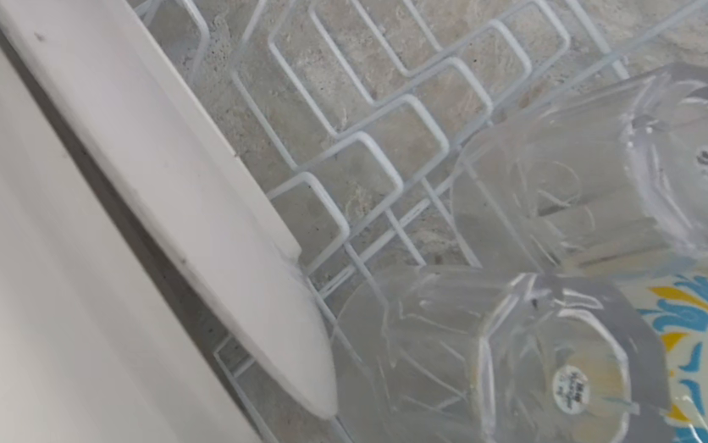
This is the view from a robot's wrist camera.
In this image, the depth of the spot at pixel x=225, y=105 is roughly 275 millimeters.
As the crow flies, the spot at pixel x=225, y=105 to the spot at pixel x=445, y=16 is 142 millimeters.
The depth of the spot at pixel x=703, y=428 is 270 millimeters.
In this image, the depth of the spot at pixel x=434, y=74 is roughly 325 millimeters.
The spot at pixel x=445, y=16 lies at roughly 342 millimeters from the camera.
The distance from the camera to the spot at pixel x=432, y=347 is 198 millimeters.
